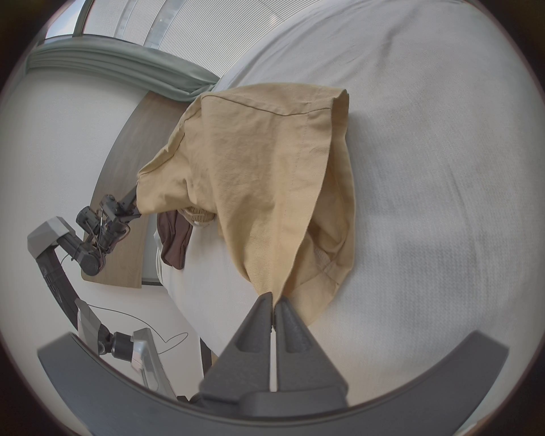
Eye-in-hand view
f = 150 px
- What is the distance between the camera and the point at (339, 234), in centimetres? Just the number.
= 10.4
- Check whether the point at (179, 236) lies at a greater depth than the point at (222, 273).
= yes
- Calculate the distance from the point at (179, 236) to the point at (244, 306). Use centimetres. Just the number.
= 33.1
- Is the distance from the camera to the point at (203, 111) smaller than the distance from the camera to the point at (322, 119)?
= no
